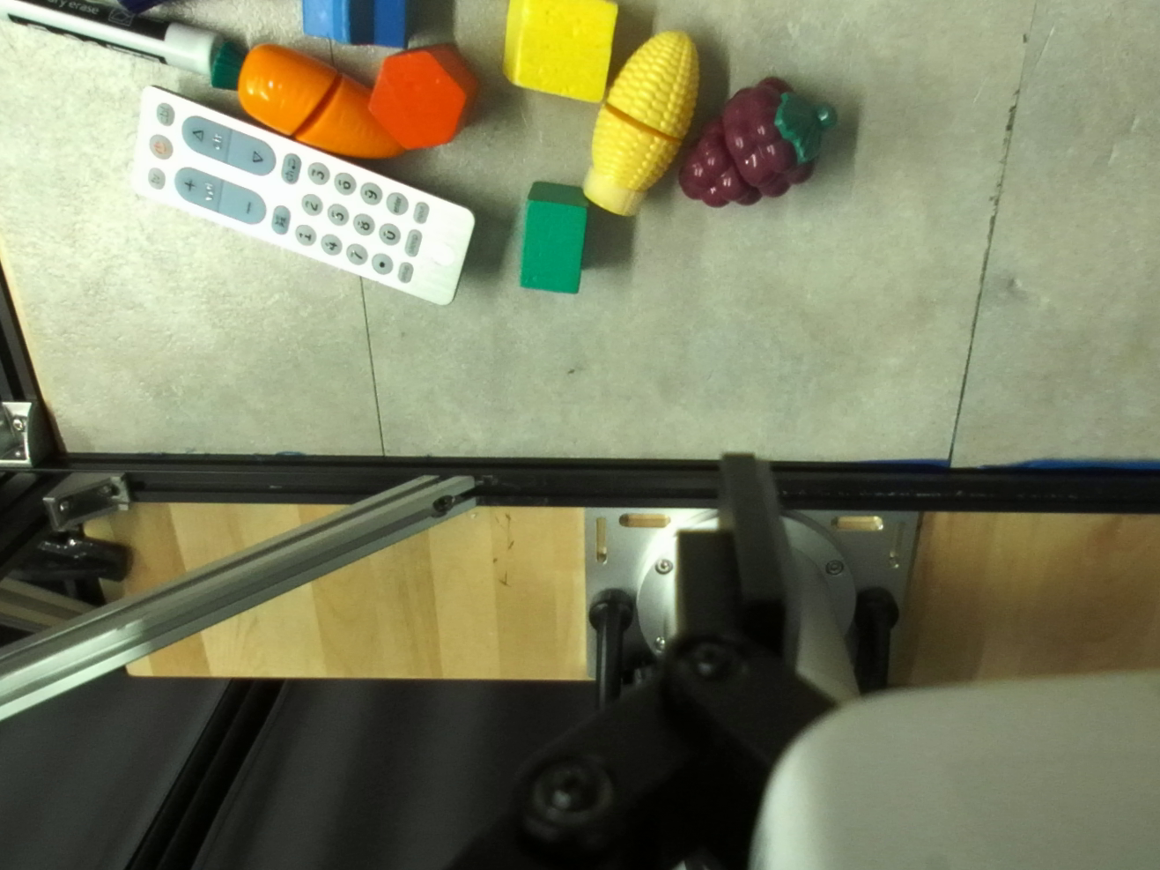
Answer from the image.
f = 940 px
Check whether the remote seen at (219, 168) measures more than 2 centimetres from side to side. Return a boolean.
true
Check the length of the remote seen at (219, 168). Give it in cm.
14.9 centimetres.
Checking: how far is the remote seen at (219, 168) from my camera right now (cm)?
Maybe 41.7 centimetres.
